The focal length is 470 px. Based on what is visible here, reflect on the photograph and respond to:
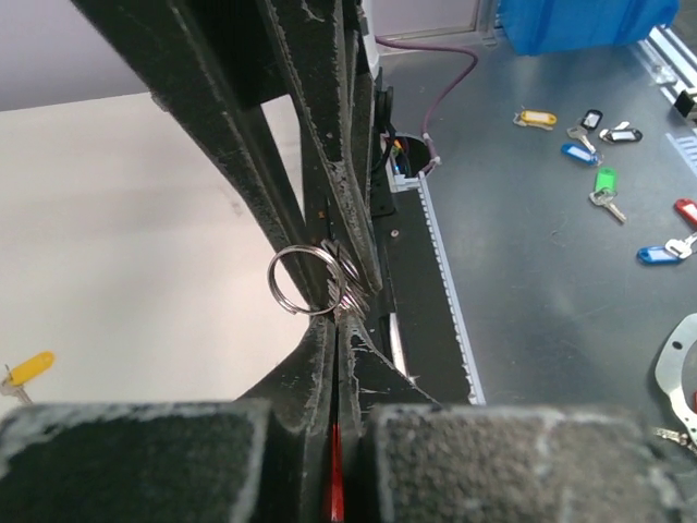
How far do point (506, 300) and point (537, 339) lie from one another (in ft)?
0.170

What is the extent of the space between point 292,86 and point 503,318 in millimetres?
433

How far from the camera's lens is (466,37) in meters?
0.802

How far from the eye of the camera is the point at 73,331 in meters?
0.527

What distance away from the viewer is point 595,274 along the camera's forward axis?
1.696 feet

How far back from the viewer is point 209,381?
0.482m

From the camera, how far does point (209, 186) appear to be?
0.645 m

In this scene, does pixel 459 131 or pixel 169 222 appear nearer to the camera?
pixel 169 222

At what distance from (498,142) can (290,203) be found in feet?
1.911

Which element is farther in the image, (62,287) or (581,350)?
(62,287)

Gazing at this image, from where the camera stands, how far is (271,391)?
3.28 inches

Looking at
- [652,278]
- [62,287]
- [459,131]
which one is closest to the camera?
[652,278]

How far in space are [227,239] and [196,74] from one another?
49.8cm

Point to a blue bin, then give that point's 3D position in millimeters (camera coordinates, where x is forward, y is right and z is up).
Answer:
(586,22), at (717, 364, 366)

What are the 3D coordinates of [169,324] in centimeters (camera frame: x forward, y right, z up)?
(52.5, -20.3, -7.1)

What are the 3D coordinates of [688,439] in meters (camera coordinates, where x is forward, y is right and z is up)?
(0.410, 0.298, -0.156)

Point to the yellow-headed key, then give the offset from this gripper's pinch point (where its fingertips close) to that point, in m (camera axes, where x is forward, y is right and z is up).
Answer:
(26, 371), offset (0.350, -0.347, -0.101)

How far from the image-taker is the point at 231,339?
0.509 m

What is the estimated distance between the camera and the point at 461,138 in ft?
2.160
